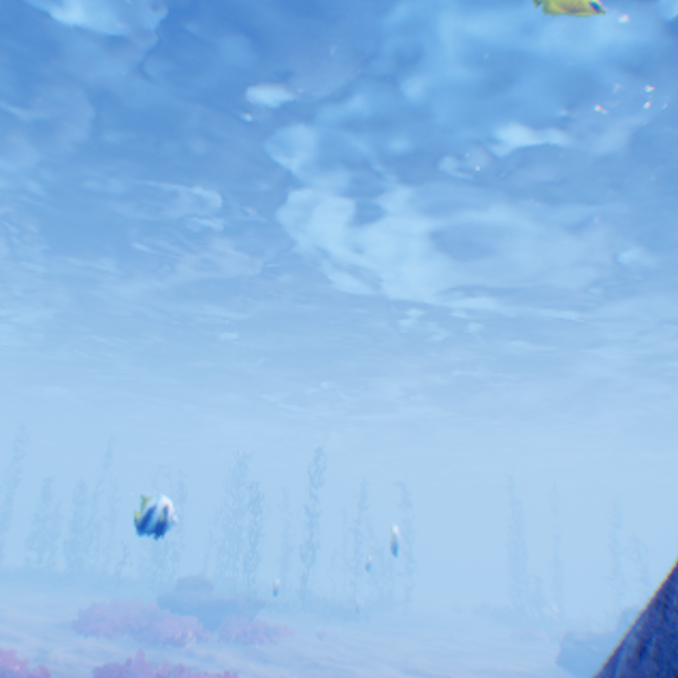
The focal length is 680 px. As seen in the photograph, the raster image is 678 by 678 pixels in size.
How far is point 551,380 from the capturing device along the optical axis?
3855cm

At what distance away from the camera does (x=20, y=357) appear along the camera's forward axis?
39105 mm

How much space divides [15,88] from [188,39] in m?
4.65

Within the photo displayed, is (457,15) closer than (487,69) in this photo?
Yes

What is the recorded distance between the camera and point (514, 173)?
60.7 feet

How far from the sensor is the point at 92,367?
4083 cm

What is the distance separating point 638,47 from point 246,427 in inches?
1930

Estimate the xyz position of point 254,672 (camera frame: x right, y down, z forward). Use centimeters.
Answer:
(-216, 817, 1642)

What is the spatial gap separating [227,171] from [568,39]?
28.6 ft

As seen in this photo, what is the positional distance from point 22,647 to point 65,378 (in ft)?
100

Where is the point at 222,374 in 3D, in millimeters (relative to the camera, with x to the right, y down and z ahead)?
(-7299, 2166, 40763)

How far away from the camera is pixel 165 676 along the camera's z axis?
1174 centimetres

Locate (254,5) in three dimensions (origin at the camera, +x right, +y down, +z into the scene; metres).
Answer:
(-1.67, -6.25, 12.80)

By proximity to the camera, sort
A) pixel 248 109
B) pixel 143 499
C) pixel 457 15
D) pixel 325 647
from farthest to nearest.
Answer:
pixel 325 647
pixel 248 109
pixel 457 15
pixel 143 499

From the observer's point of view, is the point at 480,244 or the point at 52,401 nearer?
the point at 480,244

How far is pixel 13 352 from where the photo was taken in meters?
38.2

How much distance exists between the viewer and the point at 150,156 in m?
17.7

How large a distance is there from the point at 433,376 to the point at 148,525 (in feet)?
104

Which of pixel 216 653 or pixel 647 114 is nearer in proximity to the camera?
pixel 647 114

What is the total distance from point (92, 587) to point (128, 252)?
2057 centimetres

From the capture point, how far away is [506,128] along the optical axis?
1665 cm

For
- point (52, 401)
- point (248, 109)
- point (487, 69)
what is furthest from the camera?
point (52, 401)

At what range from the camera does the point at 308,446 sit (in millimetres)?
68030
